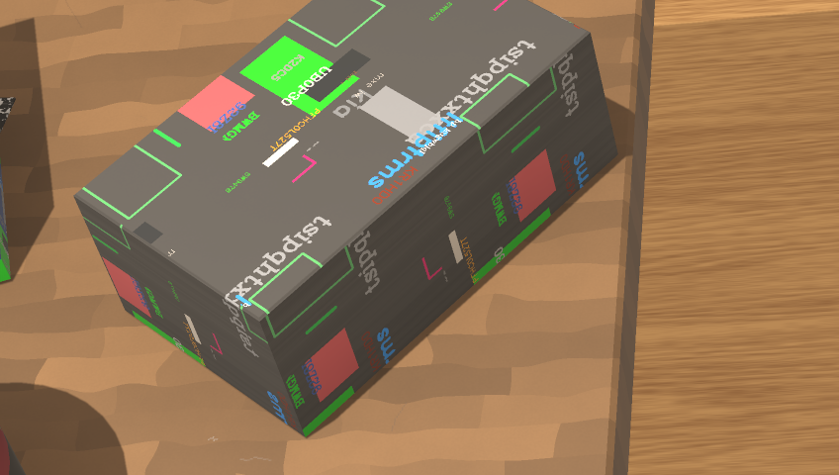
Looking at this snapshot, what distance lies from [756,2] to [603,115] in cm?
114.8

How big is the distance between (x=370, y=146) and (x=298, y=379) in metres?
0.080

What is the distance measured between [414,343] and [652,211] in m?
1.034

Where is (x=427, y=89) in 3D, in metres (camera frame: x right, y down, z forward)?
(0.003, -0.049, 0.859)

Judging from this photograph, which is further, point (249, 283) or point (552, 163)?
point (552, 163)

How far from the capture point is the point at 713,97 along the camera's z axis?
6.397ft

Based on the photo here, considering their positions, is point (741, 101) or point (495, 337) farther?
point (741, 101)

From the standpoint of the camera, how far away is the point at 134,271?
0.868m

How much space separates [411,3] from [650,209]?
101.3 cm

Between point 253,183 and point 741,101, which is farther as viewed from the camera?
point 741,101

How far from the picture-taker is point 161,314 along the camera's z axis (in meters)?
0.876

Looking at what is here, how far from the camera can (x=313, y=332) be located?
0.827 meters

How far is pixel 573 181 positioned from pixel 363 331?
0.323ft

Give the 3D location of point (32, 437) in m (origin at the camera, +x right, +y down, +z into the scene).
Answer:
(-0.130, 0.067, 0.874)

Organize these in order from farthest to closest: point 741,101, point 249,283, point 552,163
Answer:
point 741,101 → point 552,163 → point 249,283

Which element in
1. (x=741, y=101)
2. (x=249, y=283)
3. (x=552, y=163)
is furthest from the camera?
(x=741, y=101)

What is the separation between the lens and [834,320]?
178.1cm

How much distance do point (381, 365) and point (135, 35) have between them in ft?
0.693

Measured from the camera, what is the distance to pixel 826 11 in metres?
1.986

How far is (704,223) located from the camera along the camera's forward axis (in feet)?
6.123

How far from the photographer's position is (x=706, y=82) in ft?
6.437

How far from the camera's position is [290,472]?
2.757 feet

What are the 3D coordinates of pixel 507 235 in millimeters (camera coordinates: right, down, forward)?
(30, -1, 878)
